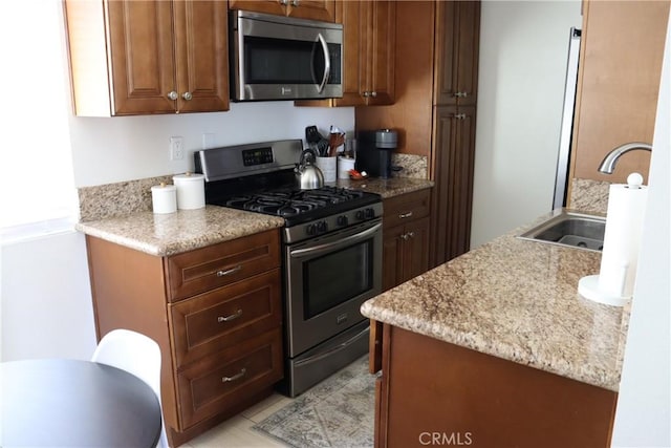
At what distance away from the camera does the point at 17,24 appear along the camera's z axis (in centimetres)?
221

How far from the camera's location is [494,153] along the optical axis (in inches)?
160

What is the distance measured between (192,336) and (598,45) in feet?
6.70

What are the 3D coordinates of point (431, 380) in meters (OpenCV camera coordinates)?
(0.25, 0.41, 1.44)

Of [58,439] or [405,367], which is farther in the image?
[405,367]

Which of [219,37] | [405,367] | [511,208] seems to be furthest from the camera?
[511,208]

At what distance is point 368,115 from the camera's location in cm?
387

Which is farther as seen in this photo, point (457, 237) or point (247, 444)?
point (457, 237)

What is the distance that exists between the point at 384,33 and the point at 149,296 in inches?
88.1

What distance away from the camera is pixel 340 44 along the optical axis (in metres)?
3.12

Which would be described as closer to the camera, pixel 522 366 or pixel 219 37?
pixel 522 366

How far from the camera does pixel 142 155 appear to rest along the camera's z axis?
2654 millimetres

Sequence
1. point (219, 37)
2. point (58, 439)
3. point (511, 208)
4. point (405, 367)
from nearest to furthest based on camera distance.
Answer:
point (58, 439), point (405, 367), point (219, 37), point (511, 208)

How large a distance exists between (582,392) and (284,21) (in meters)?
2.19

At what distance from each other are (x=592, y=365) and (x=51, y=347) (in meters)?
2.20

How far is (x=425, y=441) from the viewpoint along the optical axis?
58.6 inches

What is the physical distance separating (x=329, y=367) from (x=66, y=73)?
6.14ft

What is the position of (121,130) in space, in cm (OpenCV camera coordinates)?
(-99, -43, 256)

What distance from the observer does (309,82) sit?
2971mm

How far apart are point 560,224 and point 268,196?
145 cm

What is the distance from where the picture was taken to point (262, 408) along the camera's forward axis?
2678mm

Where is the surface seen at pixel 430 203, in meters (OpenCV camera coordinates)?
(0.63, -0.14, 3.68)

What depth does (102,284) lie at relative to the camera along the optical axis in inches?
97.2
